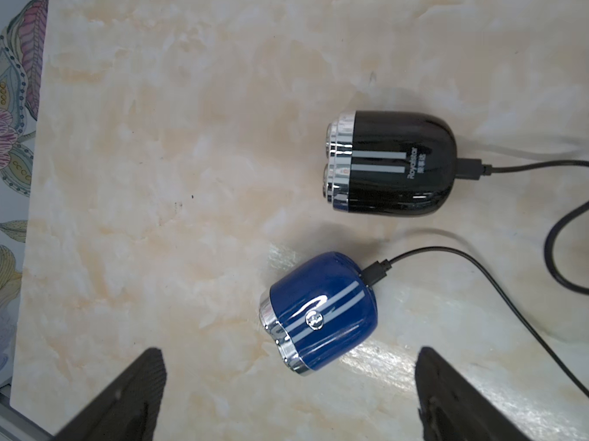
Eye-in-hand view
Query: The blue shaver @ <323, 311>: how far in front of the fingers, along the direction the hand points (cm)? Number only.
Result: 6.1
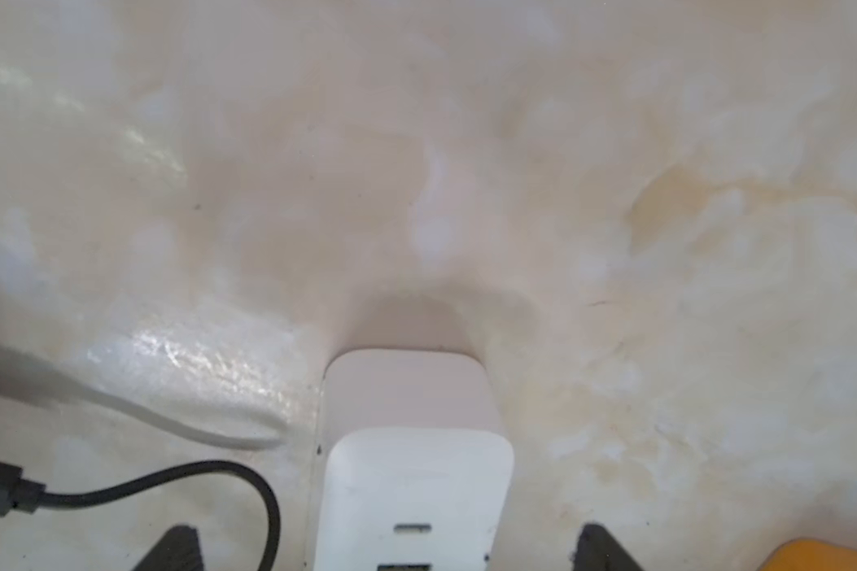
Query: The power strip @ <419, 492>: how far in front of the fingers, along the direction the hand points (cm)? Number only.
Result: 1.5
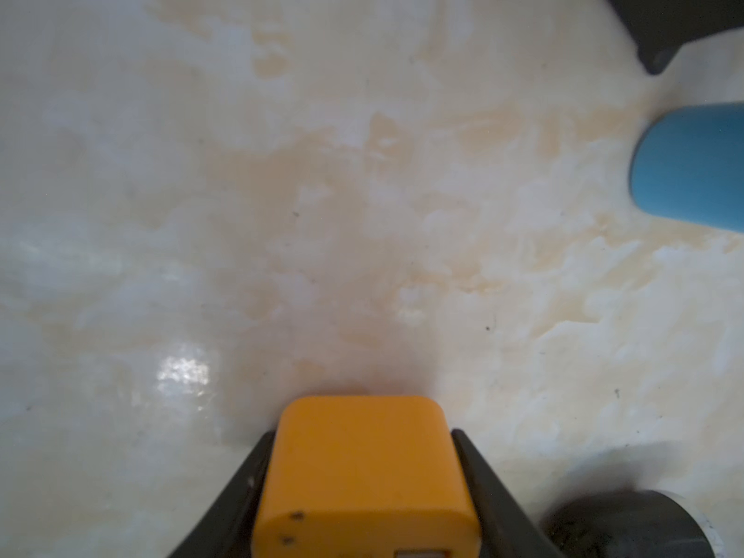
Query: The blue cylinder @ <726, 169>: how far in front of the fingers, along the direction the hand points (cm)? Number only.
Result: 1.3
